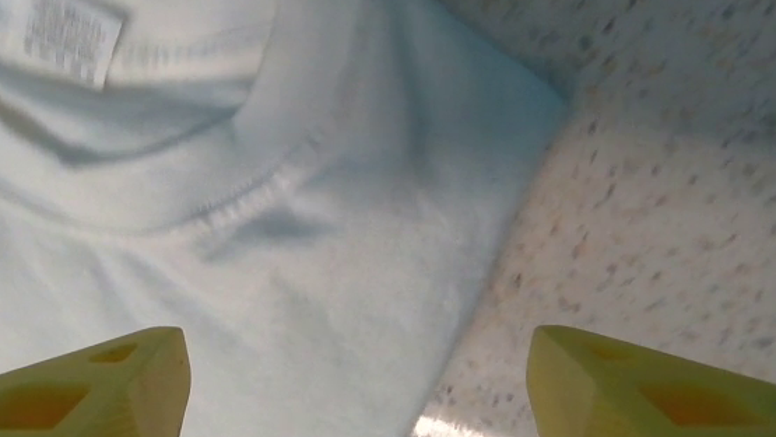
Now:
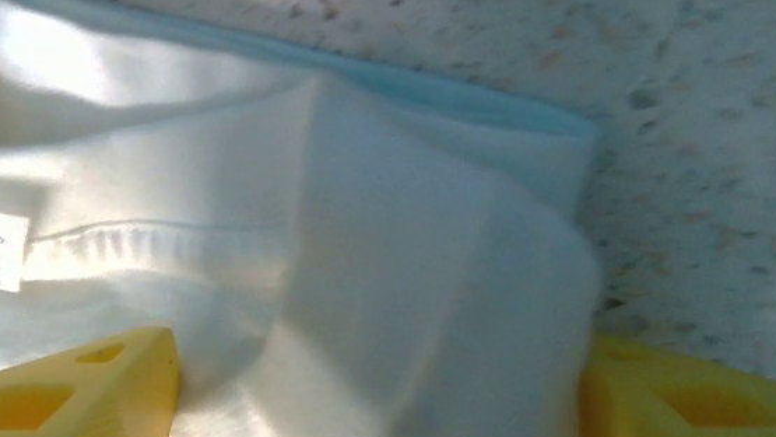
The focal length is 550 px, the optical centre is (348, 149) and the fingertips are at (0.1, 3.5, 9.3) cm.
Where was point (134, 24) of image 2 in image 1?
out of view
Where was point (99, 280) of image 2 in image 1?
[149, 79]
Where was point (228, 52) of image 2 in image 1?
out of view
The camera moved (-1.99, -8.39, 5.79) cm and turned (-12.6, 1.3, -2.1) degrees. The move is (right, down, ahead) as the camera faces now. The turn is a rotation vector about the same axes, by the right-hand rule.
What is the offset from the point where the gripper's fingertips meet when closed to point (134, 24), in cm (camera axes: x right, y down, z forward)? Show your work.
In image 1: out of view, so can't triangulate
Estimated depth: about 9.6 cm
Right of the camera = (x - centre x) * depth / focal length = (134 - 348) * 9.6 / 550 = -3.7 cm
Down from the camera = (y - centre y) * depth / focal length = (24 - 149) * 9.6 / 550 = -2.2 cm
Offset = (right, down, depth) - fingertips = (-3.7, -2.2, 9.6) - (0.1, 3.5, 9.3) = (-3.8, -5.7, 0.3) cm
Between the fingers? no
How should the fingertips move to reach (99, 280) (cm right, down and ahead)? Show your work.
In image 1: (149, 79)
Lens distortion: small
Without the rotation = (149, 79) rotated by (12.6, -1.3, 2.1) degrees = (128, -59)
Parallax in y = -59 - 280 = -339 px
Pixels from centre = -59 - 149 = -208 px
Depth = (focal length * move down - pixels from centre * move ahead) / parallax = (550 * (-8.39) - (-208) * 5.79) / (-339) = (-4614.5 - (-1204.32)) / (-339) = -3410.18 / (-339) = 10.1 cm
Right of the camera = (x - centre x) * depth / focal length = (99 - 348) * 10.1 / 550 = -4.6 cm
Down from the camera = (y - centre y) * depth / focal length = (280 - 149) * 10.1 / 550 = 2.4 cm
Offset = (right, down, depth) - fingertips = (-4.6, 2.4, 10.1) - (0.1, 3.5, 9.3) = (-4.7, -1.1, 0.8) cm
Between the fingers? maybe
